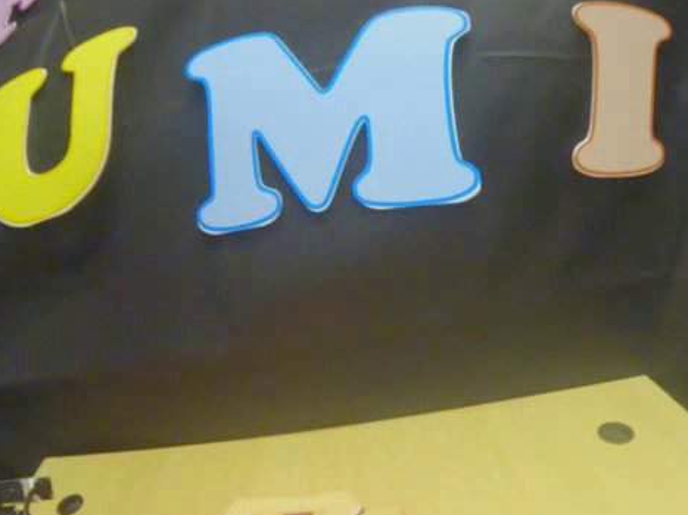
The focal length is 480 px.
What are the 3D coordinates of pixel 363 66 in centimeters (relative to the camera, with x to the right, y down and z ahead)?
(0.5, -28.3, 57.2)

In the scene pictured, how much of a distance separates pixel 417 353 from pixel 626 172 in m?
0.427

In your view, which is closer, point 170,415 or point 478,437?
point 478,437

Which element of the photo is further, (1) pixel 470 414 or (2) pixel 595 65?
(1) pixel 470 414

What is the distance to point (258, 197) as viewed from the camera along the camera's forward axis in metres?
0.616

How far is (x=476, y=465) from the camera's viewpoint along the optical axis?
534mm

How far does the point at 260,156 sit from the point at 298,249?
151 millimetres

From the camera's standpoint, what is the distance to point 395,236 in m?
0.623

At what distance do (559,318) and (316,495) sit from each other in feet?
1.480

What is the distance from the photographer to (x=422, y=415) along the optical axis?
0.689 metres

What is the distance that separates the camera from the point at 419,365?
66.9 centimetres

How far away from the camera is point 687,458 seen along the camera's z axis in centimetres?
42.9

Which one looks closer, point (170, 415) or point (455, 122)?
point (455, 122)

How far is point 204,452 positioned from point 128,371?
0.190 metres

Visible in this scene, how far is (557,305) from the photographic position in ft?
2.090

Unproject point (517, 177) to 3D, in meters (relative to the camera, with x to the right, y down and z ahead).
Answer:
(0.220, -0.129, 0.594)

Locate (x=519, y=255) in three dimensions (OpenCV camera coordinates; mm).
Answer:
(238, -9, 620)

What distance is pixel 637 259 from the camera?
609 mm

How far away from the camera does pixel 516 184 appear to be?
59.6 centimetres

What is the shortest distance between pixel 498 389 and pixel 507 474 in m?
0.194

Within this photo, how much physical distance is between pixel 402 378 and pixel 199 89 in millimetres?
565
